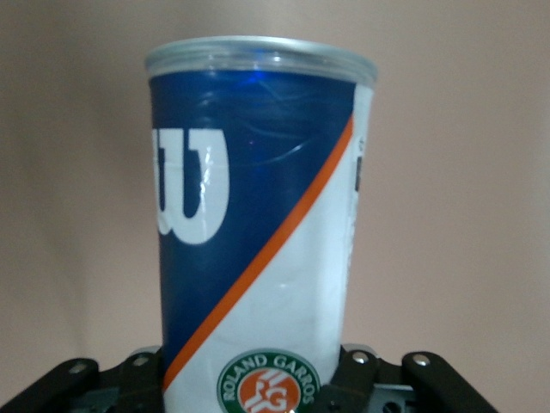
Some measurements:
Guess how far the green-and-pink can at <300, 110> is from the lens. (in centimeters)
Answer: Not in frame.
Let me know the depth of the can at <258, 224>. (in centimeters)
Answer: Roughly 9.5 centimetres.
